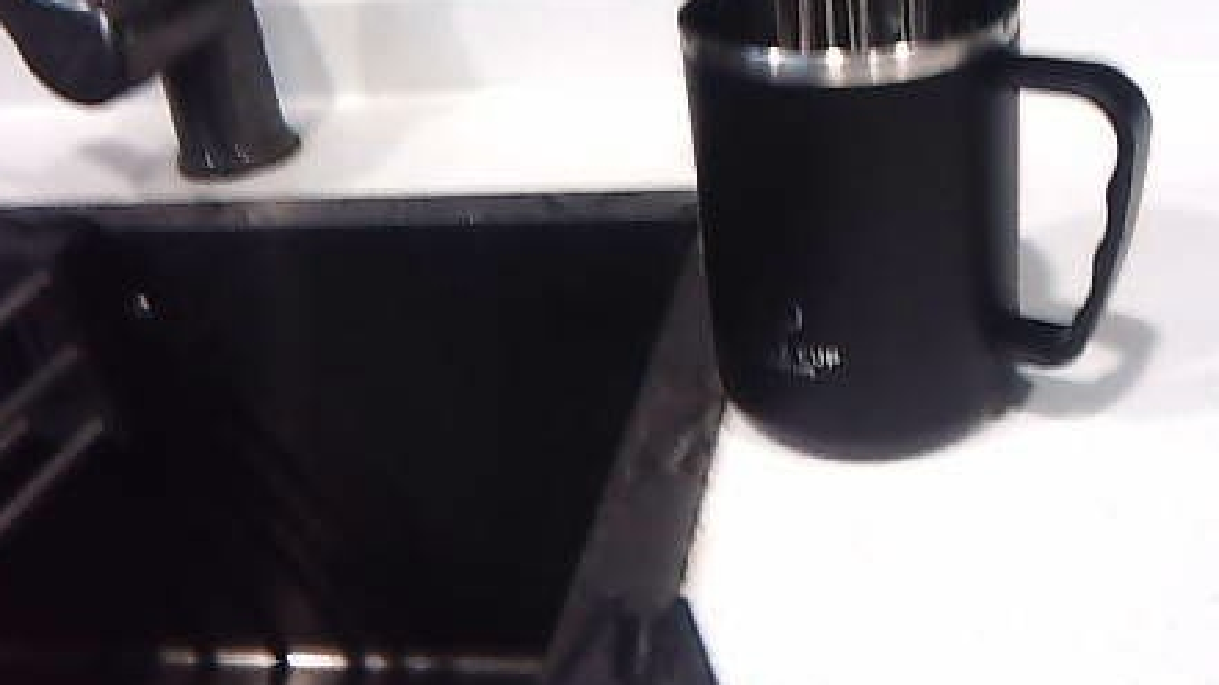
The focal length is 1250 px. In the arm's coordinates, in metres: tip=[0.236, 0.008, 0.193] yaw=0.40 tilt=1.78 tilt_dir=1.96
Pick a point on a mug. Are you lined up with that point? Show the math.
Mug: pixel (858, 81)
Spot straight below the gripper: below the picture
Gap right in the picture ≈ 0.021 m
Gap up in the picture ≈ 0.194 m
Picture right, in the arm's axes = (cos(yaw), sin(yaw)) = (cos(0.40), sin(0.40)) = (0.921, 0.389)
Picture up, in the arm's axes = (-sin(yaw), cos(yaw)) = (-0.389, 0.921)
Move = gap right × picture right + gap up × picture up = 0.021 × (0.921, 0.389) + 0.194 × (-0.389, 0.921) = (-0.056, 0.187) m
Goal = tip + move = (0.236, 0.008) + (-0.056, 0.187) = (0.180, 0.195) m
Length of the move = √((-0.056)² + 0.187²) = 0.195 m
Lined up (within 0.02 m)? 0.195 ≥ 0.02, so no
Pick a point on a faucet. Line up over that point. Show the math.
Faucet: pixel (169, 15)
Spot straight below the gripper: below the picture
Gap right in the picture ≈ -0.230 m
Gap up in the picture ≈ 0.382 m
Picture right, in the arm's axes = (cos(yaw), sin(yaw)) = (cos(0.40), sin(0.40)) = (0.921, 0.389)
Picture up, in the arm's axes = (-sin(yaw), cos(yaw)) = (-0.389, 0.921)
Move = gap right × picture right + gap up × picture up = -0.230 × (0.921, 0.389) + 0.382 × (-0.389, 0.921) = (-0.360, 0.262) m
Goal = tip + move = (0.236, 0.008) + (-0.360, 0.262) = (-0.124, 0.270) m
Length of the move = √((-0.360)² + 0.262²) = 0.445 m
Already lined up (within 0.02 m)? 0.445 ≥ 0.02, so no
